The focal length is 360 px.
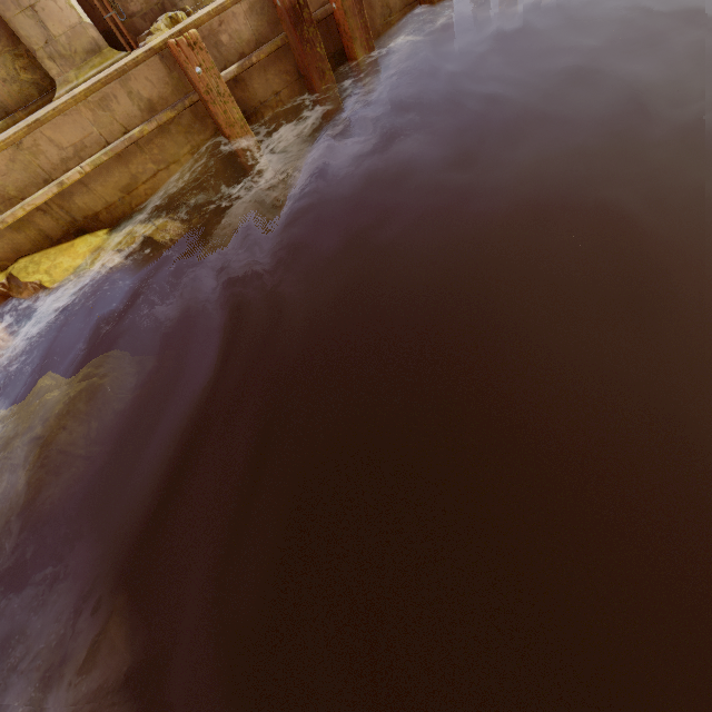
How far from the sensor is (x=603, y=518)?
214cm

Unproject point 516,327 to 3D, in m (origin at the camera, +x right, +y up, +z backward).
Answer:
(1.41, 0.25, -3.12)

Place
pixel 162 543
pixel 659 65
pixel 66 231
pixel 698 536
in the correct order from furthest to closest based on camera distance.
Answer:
pixel 66 231 > pixel 659 65 > pixel 162 543 > pixel 698 536

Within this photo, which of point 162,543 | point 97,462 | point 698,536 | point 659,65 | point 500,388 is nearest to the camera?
point 698,536

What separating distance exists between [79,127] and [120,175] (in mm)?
719

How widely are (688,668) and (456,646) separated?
1081 mm

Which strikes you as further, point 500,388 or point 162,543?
point 162,543

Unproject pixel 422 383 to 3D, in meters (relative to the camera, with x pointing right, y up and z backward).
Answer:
(0.58, -0.24, -3.13)

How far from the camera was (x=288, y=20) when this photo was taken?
533 cm

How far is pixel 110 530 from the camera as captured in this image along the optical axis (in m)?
3.33

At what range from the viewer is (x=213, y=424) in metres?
3.75

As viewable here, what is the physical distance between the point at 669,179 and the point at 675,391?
240 cm

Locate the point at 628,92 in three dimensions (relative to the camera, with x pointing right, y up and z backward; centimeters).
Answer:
(345, 334, -452)

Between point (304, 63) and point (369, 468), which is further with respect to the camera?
point (304, 63)

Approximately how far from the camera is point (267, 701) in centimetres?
221

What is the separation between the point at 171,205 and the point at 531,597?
7199 mm

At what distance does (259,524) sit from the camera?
2.91 metres

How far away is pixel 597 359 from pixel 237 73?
6.48 m

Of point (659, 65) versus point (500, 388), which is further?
point (659, 65)

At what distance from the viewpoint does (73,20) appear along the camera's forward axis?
5.93 metres

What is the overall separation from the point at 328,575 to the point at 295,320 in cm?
268

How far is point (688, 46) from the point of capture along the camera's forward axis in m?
4.64

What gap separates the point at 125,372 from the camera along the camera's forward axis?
4215 mm
